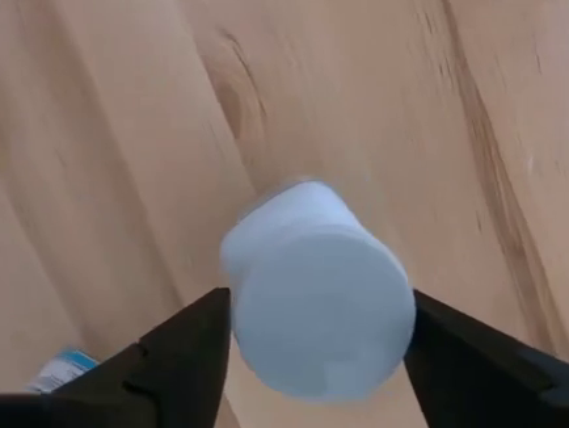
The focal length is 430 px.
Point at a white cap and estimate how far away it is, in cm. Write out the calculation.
Position in the image: (319, 305)
Edge pixels: (245, 358), (380, 242)
Apparent size = sqrt((380 - 245)^2 + (358 - 242)^2) = 178 px
True size ≈ 3.8 cm
Distance from the camera = focal length * true size / apparent size = 430 * 3.8 / 178 = 9.2 cm
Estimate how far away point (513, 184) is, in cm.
16.8
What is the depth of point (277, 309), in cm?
8.9
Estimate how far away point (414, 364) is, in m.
0.095
